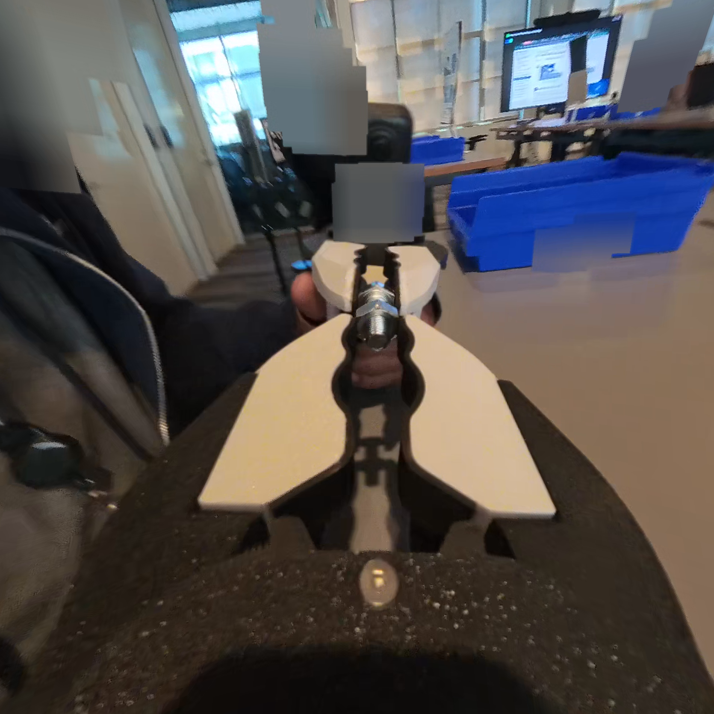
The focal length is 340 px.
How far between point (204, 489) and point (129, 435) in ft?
0.867

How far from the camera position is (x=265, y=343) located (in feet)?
1.134

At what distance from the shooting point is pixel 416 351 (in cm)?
10.5

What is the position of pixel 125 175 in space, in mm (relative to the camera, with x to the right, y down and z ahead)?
(-1581, -1258, 2409)

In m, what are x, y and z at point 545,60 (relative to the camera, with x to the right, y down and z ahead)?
(2.465, -3.867, 4.151)

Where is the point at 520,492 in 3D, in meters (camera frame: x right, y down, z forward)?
(0.032, 0.026, 0.067)

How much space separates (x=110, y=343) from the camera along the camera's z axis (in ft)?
0.974

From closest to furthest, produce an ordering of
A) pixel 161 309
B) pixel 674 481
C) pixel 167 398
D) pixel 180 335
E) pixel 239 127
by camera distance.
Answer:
pixel 674 481, pixel 167 398, pixel 180 335, pixel 161 309, pixel 239 127

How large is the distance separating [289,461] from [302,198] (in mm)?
2249

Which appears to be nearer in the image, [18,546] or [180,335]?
[18,546]

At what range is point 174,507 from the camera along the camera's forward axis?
6.5 centimetres

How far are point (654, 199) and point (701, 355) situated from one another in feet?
0.789

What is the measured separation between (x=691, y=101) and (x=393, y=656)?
447.3 cm

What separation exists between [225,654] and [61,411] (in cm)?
27.7

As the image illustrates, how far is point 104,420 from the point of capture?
0.272 metres

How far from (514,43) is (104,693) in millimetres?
6167

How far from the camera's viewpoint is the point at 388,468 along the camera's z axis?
0.232 meters

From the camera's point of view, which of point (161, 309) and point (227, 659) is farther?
point (161, 309)

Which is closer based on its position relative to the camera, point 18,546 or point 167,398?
point 18,546

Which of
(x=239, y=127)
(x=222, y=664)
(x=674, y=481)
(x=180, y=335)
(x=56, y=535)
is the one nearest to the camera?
(x=222, y=664)

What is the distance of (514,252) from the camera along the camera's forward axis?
449 mm

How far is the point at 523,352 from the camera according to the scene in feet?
1.012

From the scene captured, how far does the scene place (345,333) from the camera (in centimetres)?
11.5
